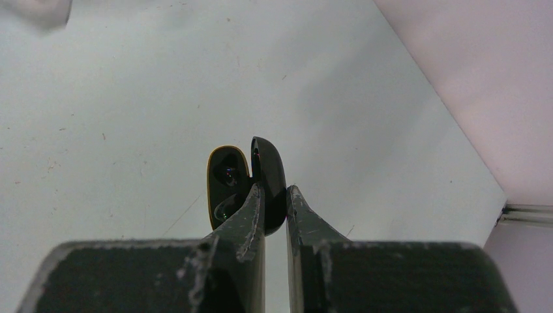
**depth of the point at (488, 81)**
Approximately 44.2 cm.

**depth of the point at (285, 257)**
Approximately 5.3 cm.

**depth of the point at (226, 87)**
Approximately 35.9 cm.

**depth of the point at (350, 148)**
Approximately 42.5 cm.

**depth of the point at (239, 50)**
Approximately 37.2 cm.

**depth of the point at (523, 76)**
Approximately 40.8 cm.

